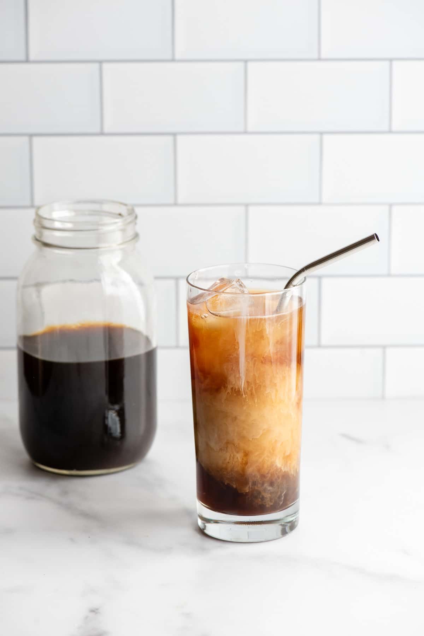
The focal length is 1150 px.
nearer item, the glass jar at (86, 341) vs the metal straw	the metal straw
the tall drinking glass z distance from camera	74cm
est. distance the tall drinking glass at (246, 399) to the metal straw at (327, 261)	10cm
